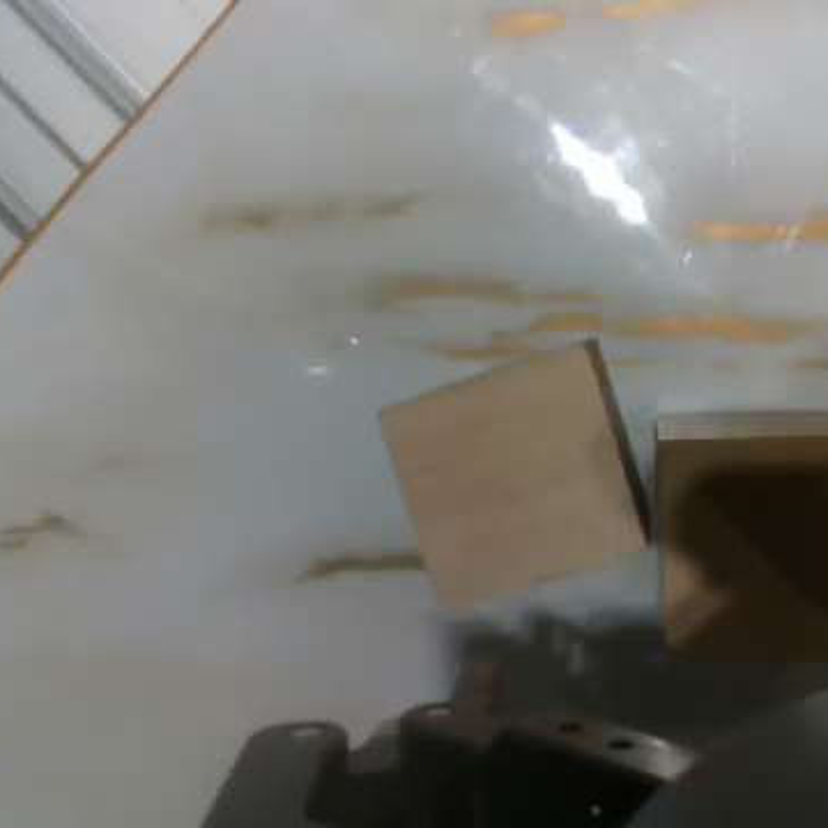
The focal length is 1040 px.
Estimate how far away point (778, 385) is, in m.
0.272
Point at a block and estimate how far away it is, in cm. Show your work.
Pixel: (511, 449)
Edges: (410, 510), (627, 442)
Size in pixels = sqrt((627 - 410)**2 + (510 - 442)**2) = 227 px
Actual size ~ 5.1 cm
Distance = focal length * actual size / size in pixels = 1040 * 5.1 / 227 = 23.4 cm
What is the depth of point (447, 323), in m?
0.280
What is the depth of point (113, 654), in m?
0.301
